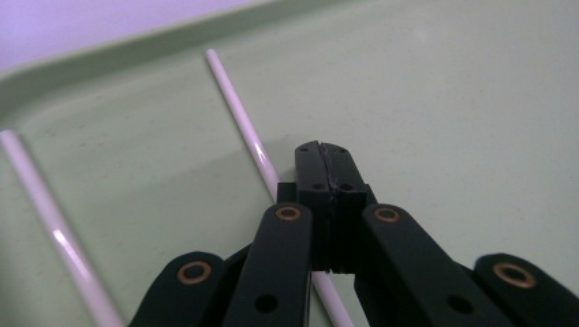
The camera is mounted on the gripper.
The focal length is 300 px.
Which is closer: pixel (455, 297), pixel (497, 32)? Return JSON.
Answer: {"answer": "pixel (455, 297)"}
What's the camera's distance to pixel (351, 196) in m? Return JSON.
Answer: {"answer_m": 0.08}
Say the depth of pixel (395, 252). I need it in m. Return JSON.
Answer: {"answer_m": 0.06}
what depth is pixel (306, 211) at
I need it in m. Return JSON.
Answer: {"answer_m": 0.07}
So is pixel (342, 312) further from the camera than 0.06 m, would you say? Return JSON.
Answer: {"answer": true}
